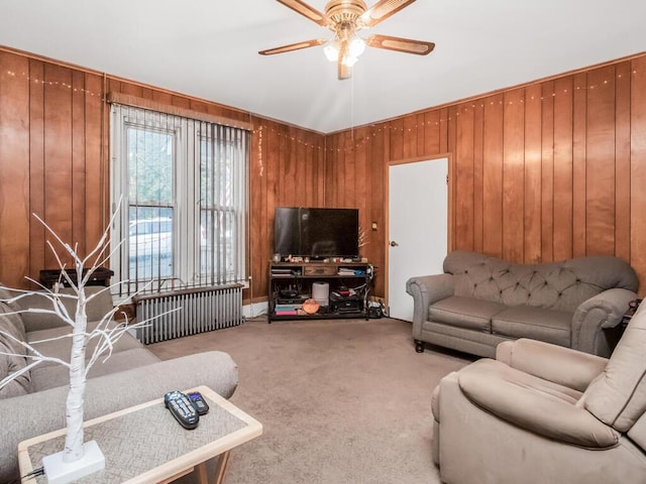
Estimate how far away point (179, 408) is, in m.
1.240
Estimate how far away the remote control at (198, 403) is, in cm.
129.2
